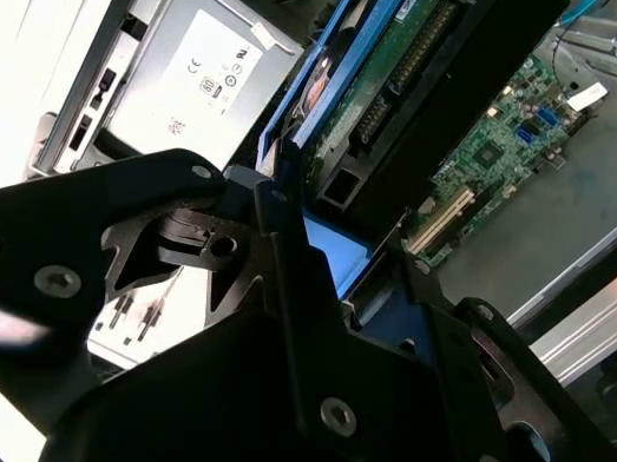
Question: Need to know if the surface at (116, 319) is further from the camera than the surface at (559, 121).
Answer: yes

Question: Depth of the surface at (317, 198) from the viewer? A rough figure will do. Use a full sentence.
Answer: The distance between the lens and the surface at (317, 198) is 13 cm.

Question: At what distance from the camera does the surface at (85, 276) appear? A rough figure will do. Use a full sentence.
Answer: The camera sees the surface at (85, 276) at a depth of 7 cm.

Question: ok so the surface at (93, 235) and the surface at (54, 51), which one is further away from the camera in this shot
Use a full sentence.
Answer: Looking at the surface at (93, 235) and the surface at (54, 51), the one further back is the surface at (54, 51).

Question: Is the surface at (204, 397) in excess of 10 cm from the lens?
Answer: no

